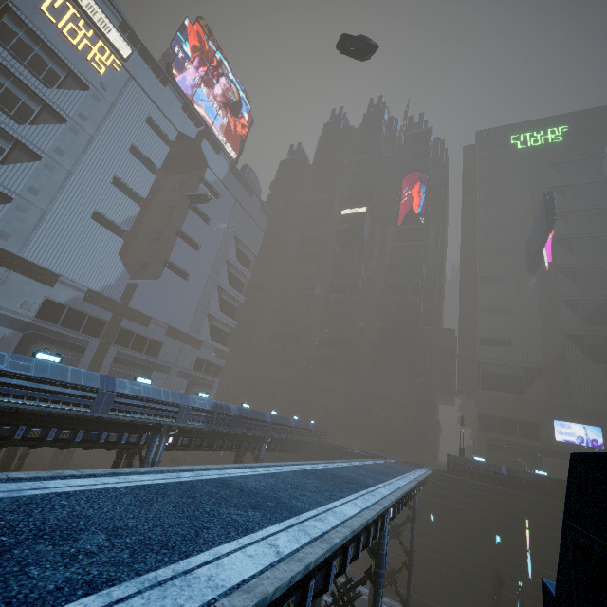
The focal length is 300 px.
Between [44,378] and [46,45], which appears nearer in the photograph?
[44,378]

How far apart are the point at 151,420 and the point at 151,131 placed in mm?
46033

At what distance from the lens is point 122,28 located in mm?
43500

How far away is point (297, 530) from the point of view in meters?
5.62

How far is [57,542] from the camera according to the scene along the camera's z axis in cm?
352

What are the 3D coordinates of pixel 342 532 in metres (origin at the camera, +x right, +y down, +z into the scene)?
(0.78, 4.54, 6.02)

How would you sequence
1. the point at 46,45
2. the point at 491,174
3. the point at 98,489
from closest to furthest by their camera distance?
the point at 98,489 → the point at 46,45 → the point at 491,174

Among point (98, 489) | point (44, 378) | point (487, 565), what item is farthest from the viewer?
point (487, 565)

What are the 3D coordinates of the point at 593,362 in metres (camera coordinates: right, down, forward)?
(43.74, 8.95, 45.81)

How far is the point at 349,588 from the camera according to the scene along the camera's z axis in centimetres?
1268

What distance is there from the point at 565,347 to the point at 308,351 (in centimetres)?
4381

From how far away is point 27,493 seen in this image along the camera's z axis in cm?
461

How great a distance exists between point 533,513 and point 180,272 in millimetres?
56300

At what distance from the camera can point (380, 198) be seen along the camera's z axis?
74750 mm

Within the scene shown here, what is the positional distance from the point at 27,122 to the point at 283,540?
4839 cm

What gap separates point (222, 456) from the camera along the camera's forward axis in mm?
46906

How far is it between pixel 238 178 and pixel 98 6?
31.2 meters

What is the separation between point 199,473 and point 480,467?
3721cm

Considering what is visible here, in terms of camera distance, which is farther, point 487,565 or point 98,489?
point 487,565

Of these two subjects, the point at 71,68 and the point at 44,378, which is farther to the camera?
the point at 71,68

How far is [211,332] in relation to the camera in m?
60.3

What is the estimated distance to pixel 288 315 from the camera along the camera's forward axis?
66750 mm

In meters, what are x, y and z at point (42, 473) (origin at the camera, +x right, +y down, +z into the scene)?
(-4.75, 3.09, 5.51)
